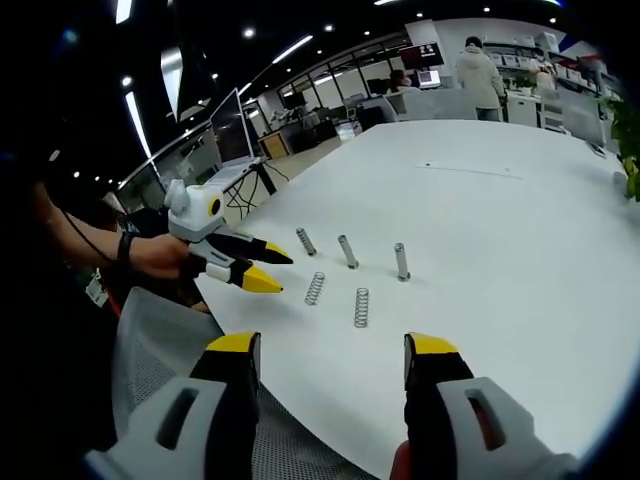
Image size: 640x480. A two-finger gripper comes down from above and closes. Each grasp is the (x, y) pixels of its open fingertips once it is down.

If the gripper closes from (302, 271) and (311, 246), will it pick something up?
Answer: No

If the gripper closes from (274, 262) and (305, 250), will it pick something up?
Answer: No

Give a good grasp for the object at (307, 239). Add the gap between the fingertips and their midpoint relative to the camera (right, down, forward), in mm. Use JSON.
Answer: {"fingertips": [[302, 254], [311, 232]], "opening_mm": 56, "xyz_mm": [-37, -3, 366]}

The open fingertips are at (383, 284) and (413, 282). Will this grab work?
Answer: No

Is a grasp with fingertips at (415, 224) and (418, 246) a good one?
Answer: No

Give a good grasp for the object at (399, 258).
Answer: [[388, 264], [416, 261]]

